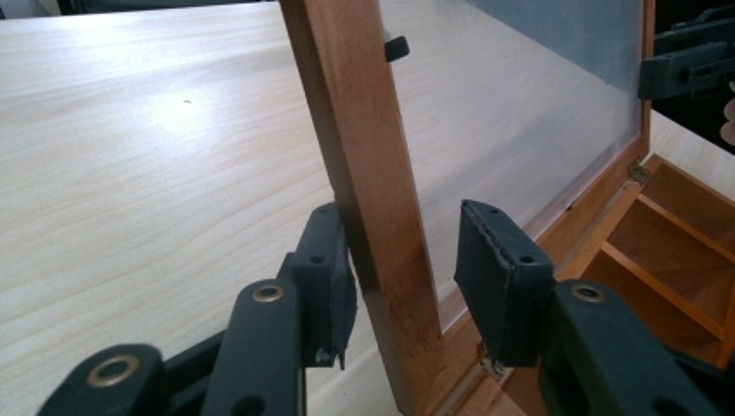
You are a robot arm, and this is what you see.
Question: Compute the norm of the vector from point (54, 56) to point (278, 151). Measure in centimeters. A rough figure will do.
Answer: ~17 cm

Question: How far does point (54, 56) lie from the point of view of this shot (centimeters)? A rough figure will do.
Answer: ~25 cm

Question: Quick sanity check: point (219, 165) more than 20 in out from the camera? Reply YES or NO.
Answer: NO

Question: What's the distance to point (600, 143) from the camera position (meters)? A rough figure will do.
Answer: ~0.20 m

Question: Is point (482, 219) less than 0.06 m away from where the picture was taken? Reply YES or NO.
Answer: NO

